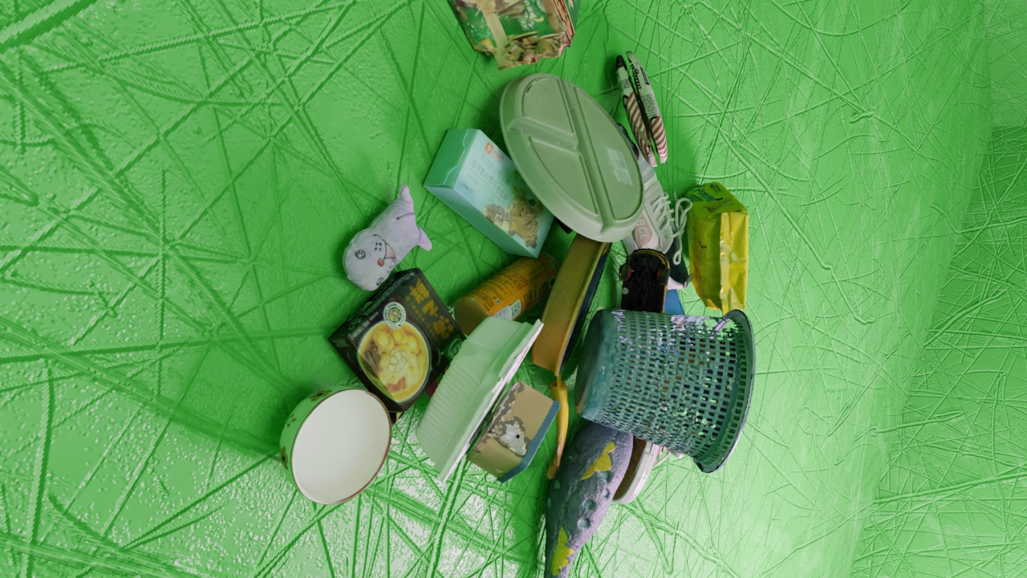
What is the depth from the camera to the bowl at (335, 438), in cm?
72.0
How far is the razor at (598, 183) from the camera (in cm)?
98.3
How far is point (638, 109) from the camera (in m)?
0.969
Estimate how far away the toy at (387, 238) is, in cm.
75.0
